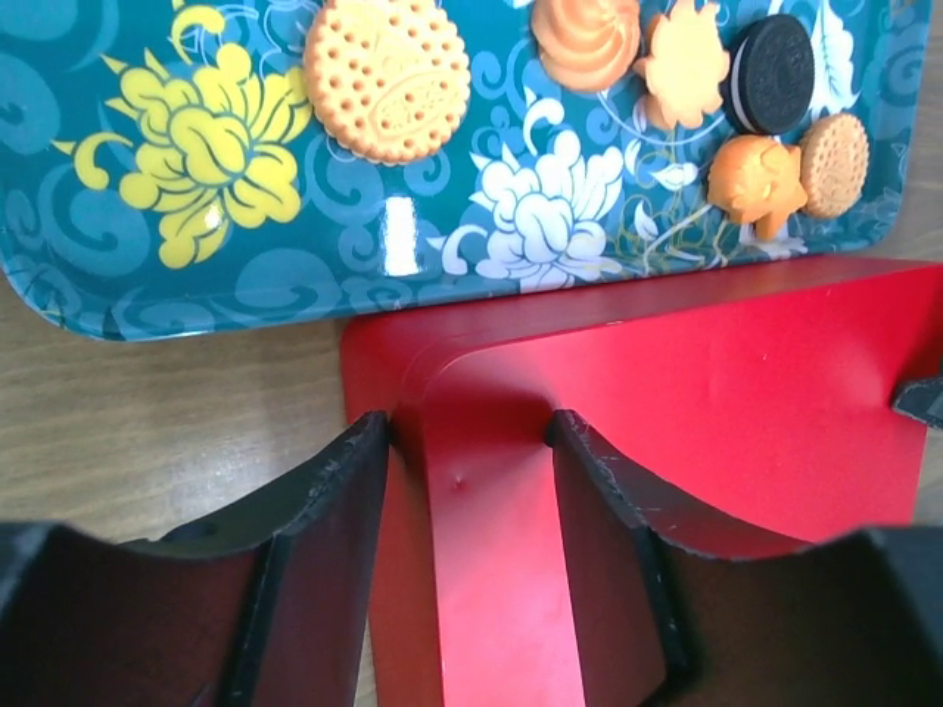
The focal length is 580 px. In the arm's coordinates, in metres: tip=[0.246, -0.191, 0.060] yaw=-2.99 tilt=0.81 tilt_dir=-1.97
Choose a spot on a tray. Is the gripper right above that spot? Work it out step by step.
Tray: pixel (554, 190)
Spot straight below the gripper: (469, 426)
Gap right in the picture ~ 0.063 m
Gap up in the picture ~ 0.064 m
Picture right, in the arm's axes = (cos(yaw), sin(yaw)) = (cos(-2.99), sin(-2.99)) = (-0.989, -0.151)
Picture up, in the arm's axes = (-sin(yaw), cos(yaw)) = (0.151, -0.989)
Move = gap right * picture right + gap up * picture up = 0.063 * (-0.989, -0.151) + 0.064 * (0.151, -0.989) = (-0.053, -0.073) m
Goal = tip + move = (0.246, -0.191) + (-0.053, -0.073) = (0.193, -0.264) m
Length of the move = sqrt((-0.053)**2 + (-0.073)**2) = 0.090 m
Lined up (within 0.02 m)? 0.090 >= 0.02, so no
